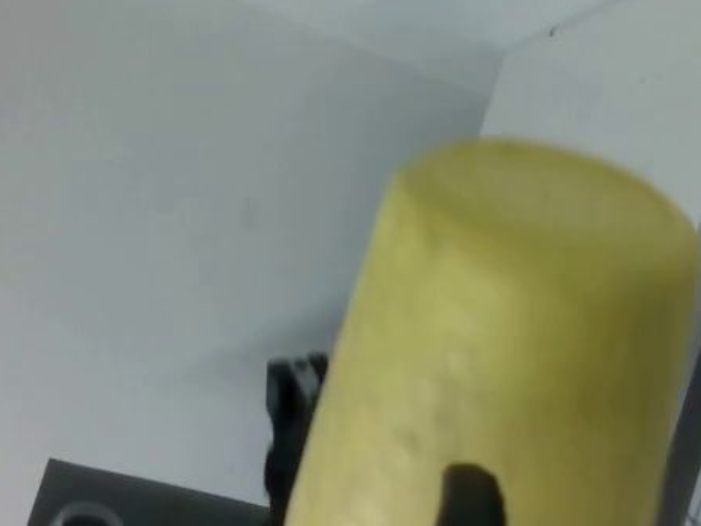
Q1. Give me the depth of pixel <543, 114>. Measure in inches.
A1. 42.6 in.

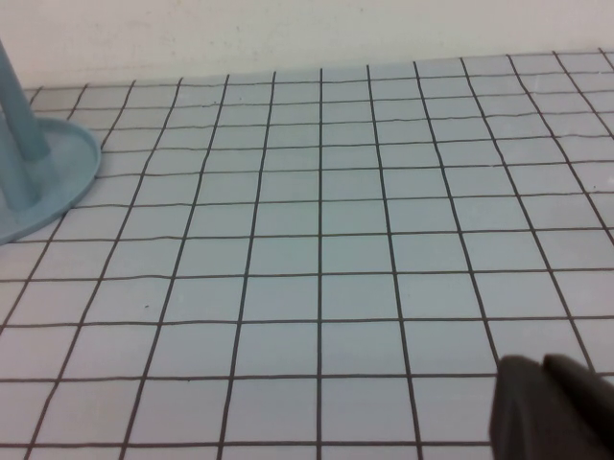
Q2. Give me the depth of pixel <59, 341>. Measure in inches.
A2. 13.0 in.

